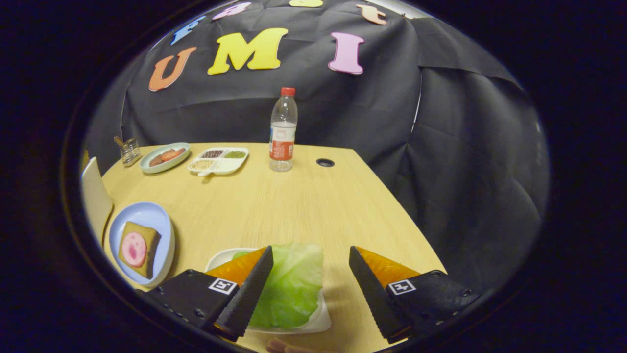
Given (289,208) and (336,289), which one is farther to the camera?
(289,208)

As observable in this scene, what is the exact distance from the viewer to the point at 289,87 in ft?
1.850

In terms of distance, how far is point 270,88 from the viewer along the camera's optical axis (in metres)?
0.550

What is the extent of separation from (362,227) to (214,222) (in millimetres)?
266

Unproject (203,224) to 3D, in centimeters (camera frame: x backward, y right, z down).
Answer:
(-20.9, -19.9, 8.7)

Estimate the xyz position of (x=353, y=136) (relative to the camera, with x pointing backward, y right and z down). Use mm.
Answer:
(-762, 180, -256)

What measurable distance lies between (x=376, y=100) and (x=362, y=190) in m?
0.583

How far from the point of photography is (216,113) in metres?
0.543

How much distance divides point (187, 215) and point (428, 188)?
0.900 meters

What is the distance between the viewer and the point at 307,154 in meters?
0.550

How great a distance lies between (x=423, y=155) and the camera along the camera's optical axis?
0.657m

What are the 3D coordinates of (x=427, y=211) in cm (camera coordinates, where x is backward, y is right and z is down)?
(-64.1, 55.3, 17.7)

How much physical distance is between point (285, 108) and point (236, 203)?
0.256 meters

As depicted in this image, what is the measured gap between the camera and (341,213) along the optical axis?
0.304 meters

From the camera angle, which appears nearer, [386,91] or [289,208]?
[289,208]

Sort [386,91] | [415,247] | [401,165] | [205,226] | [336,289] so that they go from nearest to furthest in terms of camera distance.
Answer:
[336,289] < [205,226] < [415,247] < [386,91] < [401,165]

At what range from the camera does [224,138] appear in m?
0.622

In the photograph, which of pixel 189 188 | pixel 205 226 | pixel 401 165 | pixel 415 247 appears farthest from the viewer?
pixel 401 165

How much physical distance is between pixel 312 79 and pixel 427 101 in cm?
58.3

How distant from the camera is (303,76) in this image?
21.41 inches

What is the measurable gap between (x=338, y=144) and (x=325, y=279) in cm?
71.1

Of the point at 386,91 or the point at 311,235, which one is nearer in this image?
the point at 311,235

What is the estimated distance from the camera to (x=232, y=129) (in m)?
0.609
